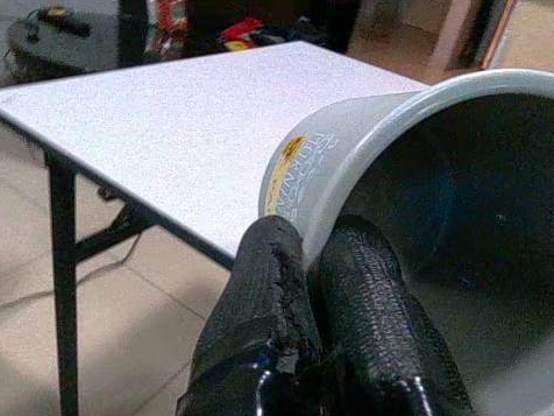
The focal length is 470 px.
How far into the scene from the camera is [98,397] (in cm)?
88.3

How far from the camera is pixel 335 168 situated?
0.281ft

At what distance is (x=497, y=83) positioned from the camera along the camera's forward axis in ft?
0.260

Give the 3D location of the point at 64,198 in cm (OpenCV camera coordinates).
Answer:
(-25.8, -1.2, 57.5)

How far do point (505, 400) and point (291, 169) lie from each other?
0.219 ft

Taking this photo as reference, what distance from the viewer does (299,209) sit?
9.3cm

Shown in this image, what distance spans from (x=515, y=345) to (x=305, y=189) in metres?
0.062

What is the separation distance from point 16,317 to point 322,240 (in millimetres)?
1086

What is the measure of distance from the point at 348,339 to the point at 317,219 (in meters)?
0.026

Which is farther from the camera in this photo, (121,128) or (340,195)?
(121,128)

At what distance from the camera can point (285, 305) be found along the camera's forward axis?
0.205 feet

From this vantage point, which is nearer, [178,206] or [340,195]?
[340,195]

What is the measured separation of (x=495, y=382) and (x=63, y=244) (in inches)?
23.87

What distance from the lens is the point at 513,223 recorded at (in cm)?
12.5

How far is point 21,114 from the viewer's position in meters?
0.458

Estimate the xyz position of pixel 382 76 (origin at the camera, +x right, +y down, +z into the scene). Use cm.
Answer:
(18.5, -23.1, 82.9)

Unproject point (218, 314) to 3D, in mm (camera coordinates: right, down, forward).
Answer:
(-8, 15, 68)

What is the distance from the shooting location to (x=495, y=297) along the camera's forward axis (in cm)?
12.6

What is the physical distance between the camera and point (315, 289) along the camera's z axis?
8.5 centimetres

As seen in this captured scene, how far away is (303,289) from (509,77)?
0.162 feet
